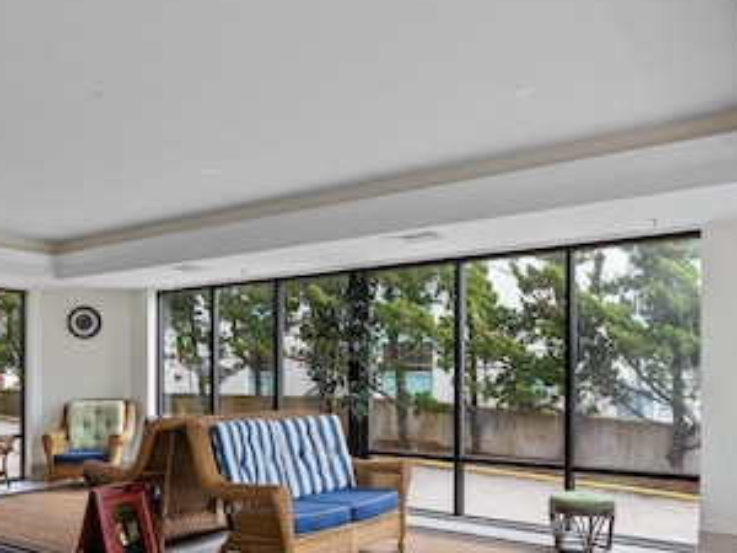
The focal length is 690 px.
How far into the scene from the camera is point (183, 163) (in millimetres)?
4875

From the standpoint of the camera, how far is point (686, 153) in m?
4.04

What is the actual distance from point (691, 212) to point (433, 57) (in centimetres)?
229

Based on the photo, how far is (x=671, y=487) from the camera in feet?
17.0

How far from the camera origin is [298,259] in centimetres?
651

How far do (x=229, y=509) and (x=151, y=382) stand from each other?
14.6ft

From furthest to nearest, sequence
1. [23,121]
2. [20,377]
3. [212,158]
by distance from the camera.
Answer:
[20,377] > [212,158] > [23,121]

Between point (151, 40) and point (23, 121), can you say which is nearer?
point (151, 40)

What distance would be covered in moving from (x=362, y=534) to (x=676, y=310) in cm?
295

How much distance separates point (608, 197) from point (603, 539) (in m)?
2.45

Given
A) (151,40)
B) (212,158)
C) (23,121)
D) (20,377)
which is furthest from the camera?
(20,377)

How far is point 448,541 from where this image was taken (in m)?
5.07

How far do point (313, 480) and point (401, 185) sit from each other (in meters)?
2.23

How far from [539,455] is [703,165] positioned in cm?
282

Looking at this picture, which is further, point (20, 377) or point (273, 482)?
point (20, 377)

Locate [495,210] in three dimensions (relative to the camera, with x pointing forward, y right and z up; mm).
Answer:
(4805, 853, 418)

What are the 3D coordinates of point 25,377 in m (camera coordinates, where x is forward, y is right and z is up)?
(8.26, -4.17, -1.26)

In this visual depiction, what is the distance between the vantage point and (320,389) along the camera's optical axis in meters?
7.18

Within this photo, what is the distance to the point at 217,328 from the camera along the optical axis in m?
8.37

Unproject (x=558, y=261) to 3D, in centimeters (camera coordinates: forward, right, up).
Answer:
(591, 160, 9)

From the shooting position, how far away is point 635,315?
553 cm

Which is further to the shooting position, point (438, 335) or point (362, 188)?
point (438, 335)

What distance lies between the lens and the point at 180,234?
6604 millimetres
